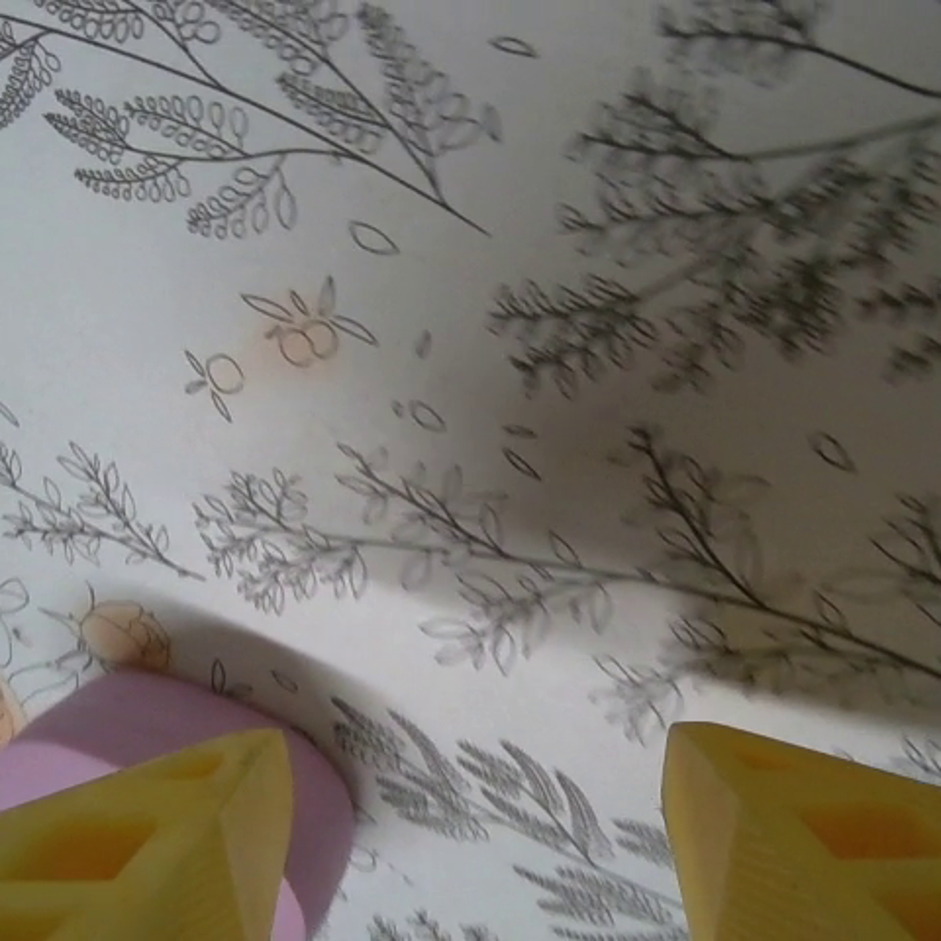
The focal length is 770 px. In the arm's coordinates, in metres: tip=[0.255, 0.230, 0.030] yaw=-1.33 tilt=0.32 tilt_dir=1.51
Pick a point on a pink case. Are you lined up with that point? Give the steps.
Pink case: pixel (110, 736)
Where the gripper would land: (519, 663)
Gap right in the image ≈ -0.062 m
Gap up in the image ≈ -0.015 m
Image right, in the arm's axes = (cos(yaw), sin(yaw)) = (cos(-1.33), sin(-1.33)) = (0.238, -0.971)
Image up, in the arm's axes = (-sin(yaw), cos(yaw)) = (0.971, 0.238)
Move = gap right * image right + gap up * image up = -0.062 * (0.238, -0.971) + (-0.015) * (0.971, 0.238) = (-0.029, 0.057) m
Target = tip + move = (0.255, 0.230) + (-0.029, 0.057) = (0.226, 0.287) m
Distance to move = sqrt((-0.029)^2 + 0.057^2) = 0.064 m
Lined up (within 0.02 m)? 0.064 >= 0.02, so no
